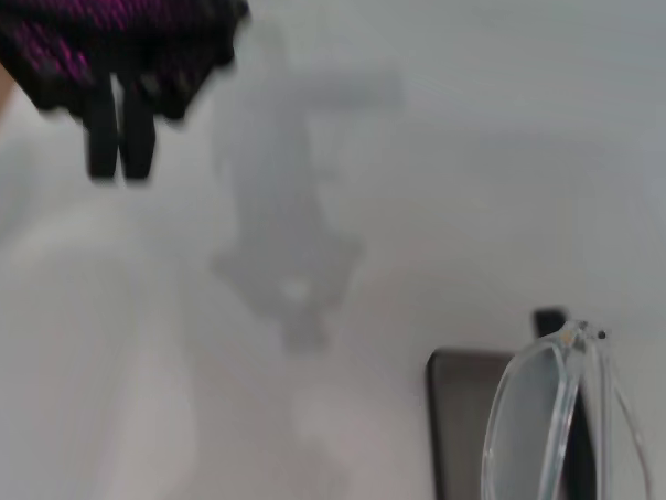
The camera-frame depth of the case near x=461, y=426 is 14.0in.
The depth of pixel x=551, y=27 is 22.4in.
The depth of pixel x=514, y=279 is 16.5in.
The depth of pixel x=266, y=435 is 13.7in.
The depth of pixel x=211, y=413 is 13.8in.
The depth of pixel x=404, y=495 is 13.4in.
